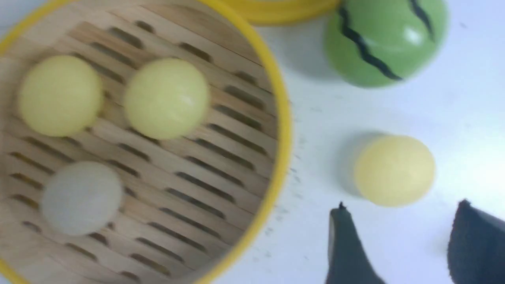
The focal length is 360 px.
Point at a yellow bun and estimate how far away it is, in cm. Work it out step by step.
Position in the image: (60, 103)
Opposite edges: (56, 56), (63, 136)
Apparent size = √((63 - 56)² + (136 - 56)²) = 80 px
True size ≈ 5.2 cm
Distance = focal length × true size / apparent size = 360 × 5.2 / 80 = 23.4 cm
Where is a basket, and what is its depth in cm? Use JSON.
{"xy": [202, 178], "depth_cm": 26.3}
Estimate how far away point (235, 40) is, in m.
0.26
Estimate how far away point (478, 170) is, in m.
0.27
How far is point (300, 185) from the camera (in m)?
0.29
